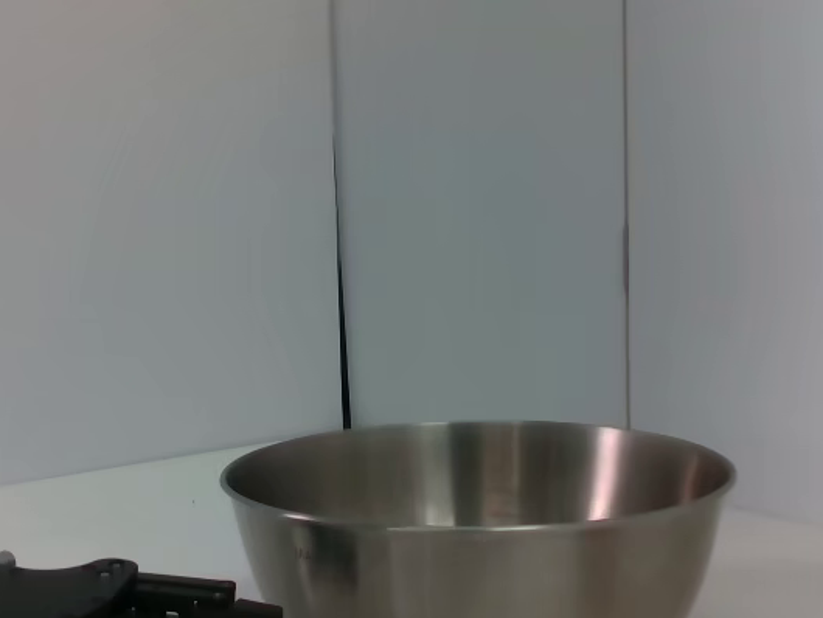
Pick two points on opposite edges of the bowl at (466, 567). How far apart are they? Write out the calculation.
True size ≈ 17.4 cm
Opposite edges: (252, 569), (704, 569)
Size in pixels = 704 - 252 = 452 px
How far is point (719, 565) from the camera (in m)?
0.545
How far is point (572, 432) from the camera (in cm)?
48.9
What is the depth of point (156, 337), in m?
0.924
